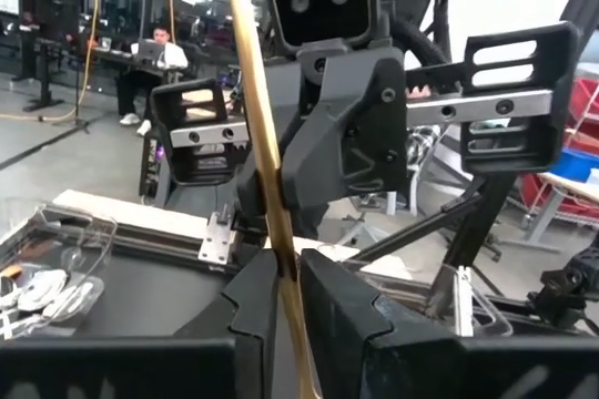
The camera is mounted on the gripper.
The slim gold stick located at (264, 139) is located 3.9 cm from the end effector's fingertips.
